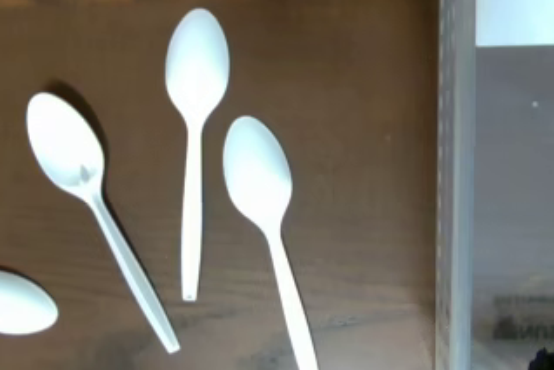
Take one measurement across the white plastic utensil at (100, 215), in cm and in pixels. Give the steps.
True span ≈ 16.7 cm
Edge pixels: (40, 94), (168, 352)
Apparent span = √((168 − 40)² + (352 − 94)²) = 288 px
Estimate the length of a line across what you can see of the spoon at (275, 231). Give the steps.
True span ≈ 14.0 cm
Edge pixels: (238, 118), (314, 348)
Apparent span = √((314 − 238)² + (348 − 118)²) = 242 px
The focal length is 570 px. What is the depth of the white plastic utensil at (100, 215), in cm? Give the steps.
Depth = focal length × true span / apparent span = 570 × 16.7 / 288 = 33.1 cm
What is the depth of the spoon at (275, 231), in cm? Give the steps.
Depth = focal length × true span / apparent span = 570 × 14.0 / 242 = 33.0 cm
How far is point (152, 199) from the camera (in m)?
0.334
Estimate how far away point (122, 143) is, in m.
0.335
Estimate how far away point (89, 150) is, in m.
0.327
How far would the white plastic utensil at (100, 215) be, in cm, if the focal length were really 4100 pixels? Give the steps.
Depth = focal length × true span / apparent span = 4100 × 16.7 / 288 = 237.7 cm
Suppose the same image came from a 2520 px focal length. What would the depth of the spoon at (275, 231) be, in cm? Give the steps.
Depth = focal length × true span / apparent span = 2520 × 14.0 / 242 = 145.8 cm
